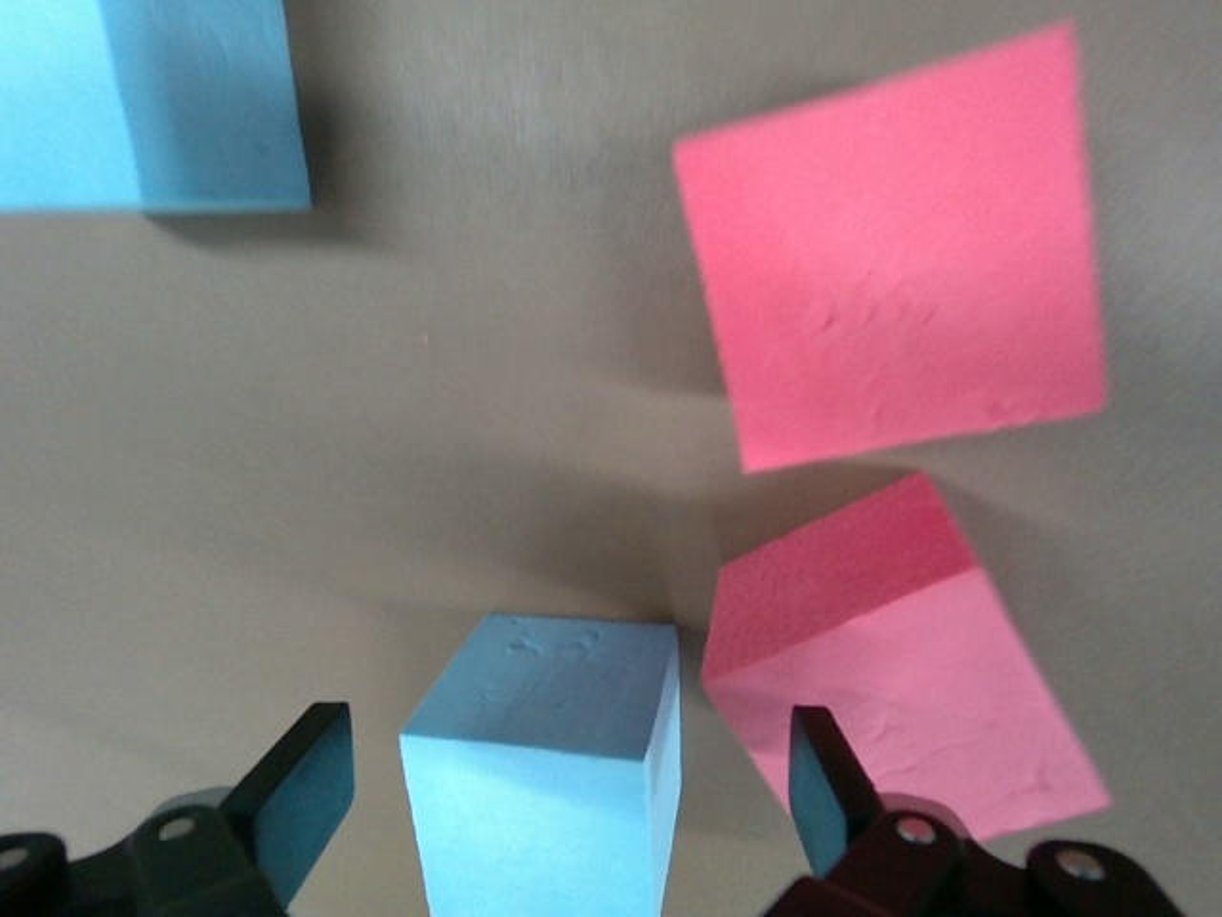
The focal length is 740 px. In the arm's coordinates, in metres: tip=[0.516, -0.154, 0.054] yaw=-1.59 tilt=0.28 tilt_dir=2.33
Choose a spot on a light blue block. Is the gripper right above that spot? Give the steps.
Light blue block: at (545, 767)
Spot straight below the gripper: (608, 654)
Offset right in the image ≈ -0.008 m
Offset up in the image ≈ -0.010 m
Image right, in the arm's axes = (cos(yaw), sin(yaw)) = (cos(-1.59), sin(-1.59)) = (-0.019, -1.000)
Image up, in the arm's axes = (-sin(yaw), cos(yaw)) = (1.000, -0.019)
Move = offset right · image right + offset up · image up = -0.008 · (-0.019, -1.000) + (-0.010) · (1.000, -0.019) = (-0.010, 0.008) m
New position = tip + move = (0.516, -0.154) + (-0.010, 0.008) = (0.506, -0.146) m
Distance to move = √((-0.010)² + 0.008²) = 0.013 m
Lined up (within 0.02 m)? 0.013 < 0.02, so yes
